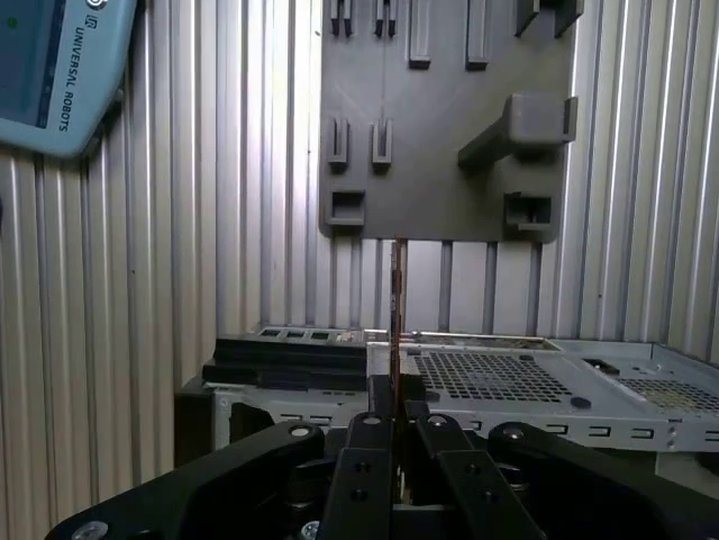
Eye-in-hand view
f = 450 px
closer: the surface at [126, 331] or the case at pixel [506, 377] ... The case at pixel [506, 377]
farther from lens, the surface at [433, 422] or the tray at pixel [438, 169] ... The tray at pixel [438, 169]
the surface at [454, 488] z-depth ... 8.3 cm
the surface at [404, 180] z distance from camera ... 37.6 cm
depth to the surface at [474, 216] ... 38.0 cm
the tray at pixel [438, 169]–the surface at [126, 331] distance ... 30.8 cm
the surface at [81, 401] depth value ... 39.9 cm
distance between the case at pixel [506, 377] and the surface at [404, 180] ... 18.3 cm
